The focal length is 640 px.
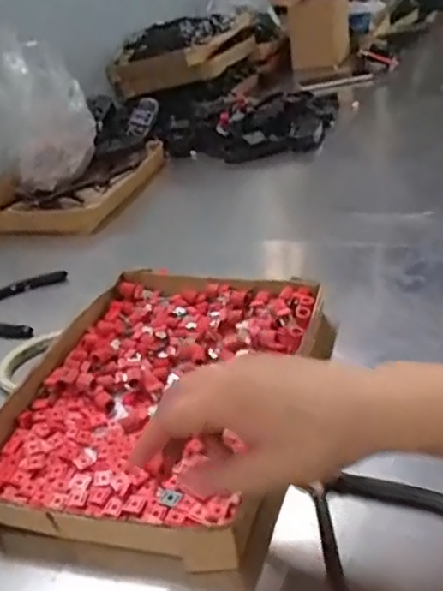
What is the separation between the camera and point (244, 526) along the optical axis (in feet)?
1.24

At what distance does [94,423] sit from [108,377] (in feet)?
0.17

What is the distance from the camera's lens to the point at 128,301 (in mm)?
668

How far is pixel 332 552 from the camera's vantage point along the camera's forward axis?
1.318ft

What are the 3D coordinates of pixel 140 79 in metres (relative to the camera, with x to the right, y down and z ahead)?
(-0.168, -0.446, 1.344)

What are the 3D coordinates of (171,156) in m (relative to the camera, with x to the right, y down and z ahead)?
(-0.088, -0.246, 1.149)

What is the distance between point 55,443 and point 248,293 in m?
0.24

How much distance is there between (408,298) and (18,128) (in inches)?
28.00

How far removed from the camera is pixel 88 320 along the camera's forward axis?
2.119 feet

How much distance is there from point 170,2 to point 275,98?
2.276 ft

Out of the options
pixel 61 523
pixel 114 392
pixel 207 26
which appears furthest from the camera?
pixel 207 26

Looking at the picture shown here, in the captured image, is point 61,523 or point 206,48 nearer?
point 61,523

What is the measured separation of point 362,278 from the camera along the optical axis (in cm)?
68.9

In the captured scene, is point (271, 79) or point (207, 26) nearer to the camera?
point (207, 26)

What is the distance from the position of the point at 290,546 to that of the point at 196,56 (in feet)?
3.61

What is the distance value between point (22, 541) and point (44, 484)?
0.04 m

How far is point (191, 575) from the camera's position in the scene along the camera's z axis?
0.41 m

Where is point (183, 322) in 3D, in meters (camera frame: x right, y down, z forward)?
(-0.038, 0.027, 0.642)

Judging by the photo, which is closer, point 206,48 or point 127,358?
point 127,358

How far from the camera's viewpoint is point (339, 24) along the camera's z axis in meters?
1.66

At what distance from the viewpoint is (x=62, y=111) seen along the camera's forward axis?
3.461 ft

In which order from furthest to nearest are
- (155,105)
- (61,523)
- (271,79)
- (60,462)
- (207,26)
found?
(271,79)
(207,26)
(155,105)
(60,462)
(61,523)

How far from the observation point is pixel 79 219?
0.95 meters
